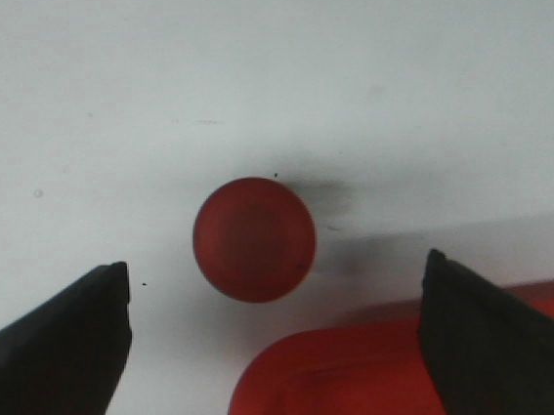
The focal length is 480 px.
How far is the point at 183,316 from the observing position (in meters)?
0.222

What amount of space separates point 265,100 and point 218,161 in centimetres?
3.7

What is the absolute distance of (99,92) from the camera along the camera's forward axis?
22.6 centimetres

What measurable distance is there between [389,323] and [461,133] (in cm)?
10.0

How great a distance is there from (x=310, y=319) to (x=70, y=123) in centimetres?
14.5

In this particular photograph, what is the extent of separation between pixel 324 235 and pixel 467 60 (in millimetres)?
110

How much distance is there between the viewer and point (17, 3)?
0.228 m

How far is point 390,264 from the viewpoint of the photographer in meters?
0.222

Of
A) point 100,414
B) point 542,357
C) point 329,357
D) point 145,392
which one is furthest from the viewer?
point 145,392

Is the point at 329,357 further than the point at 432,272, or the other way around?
the point at 329,357

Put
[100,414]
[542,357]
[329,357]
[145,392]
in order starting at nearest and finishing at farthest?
[542,357], [100,414], [329,357], [145,392]

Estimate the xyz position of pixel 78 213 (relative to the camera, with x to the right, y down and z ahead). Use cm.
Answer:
(-9.2, 0.3, 22.3)

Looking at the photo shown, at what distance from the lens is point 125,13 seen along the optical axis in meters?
0.229

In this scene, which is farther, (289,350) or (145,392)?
(145,392)

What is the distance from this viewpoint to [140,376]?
8.67 inches

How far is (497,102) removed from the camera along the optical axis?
23.1cm

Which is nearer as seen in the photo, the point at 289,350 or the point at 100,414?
the point at 100,414

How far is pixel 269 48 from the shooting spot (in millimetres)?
230

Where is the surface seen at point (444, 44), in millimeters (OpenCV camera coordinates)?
(81, -80, 232)

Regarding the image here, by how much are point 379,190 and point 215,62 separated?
0.100 meters

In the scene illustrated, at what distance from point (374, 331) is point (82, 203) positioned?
0.466 feet

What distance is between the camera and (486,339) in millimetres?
87

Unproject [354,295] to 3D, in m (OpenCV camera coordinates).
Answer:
(0.035, 0.040, 0.221)
